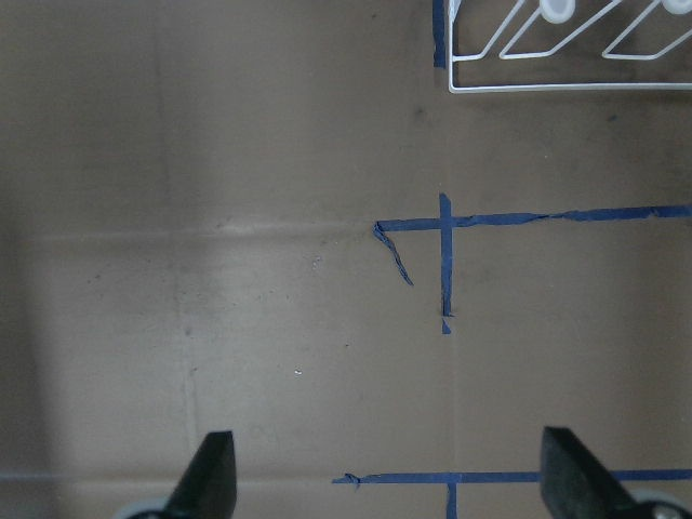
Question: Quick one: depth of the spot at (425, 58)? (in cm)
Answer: I'd say 43.4 centimeters.

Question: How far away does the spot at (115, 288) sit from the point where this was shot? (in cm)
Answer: 47.8 centimeters.

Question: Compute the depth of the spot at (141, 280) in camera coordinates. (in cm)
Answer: 47.5 centimeters or so.

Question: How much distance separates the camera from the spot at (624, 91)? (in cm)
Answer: I'd say 42.5 centimeters.

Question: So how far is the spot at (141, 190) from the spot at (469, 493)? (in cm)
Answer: Roughly 41.7 centimeters.

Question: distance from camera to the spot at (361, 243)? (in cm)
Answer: Roughly 45.6 centimeters from the viewpoint.

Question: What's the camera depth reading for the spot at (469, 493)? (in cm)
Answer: About 47.2 centimeters.

